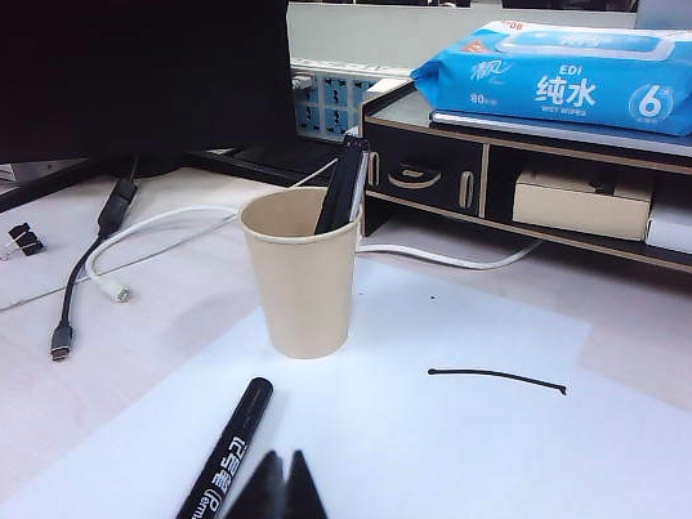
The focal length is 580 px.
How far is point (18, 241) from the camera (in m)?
0.505
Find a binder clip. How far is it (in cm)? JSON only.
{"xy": [25, 240], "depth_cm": 50.6}
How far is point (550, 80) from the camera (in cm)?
39.3
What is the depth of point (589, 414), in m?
0.327
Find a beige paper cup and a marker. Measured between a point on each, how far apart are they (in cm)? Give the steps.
Beige paper cup: at (303, 271), depth ~ 33.8 cm
Marker: at (200, 509), depth ~ 26.4 cm
Offset in the image plane ~ 11.0 cm
Depth offset = 33.8 - 26.4 = 7.4 cm
Straight-line distance = sqrt(offset in the image plane**2 + depth offset**2) = sqrt(11.0**2 + 7.4**2) = 13.3 cm
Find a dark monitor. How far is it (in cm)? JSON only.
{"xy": [83, 40], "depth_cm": 53.5}
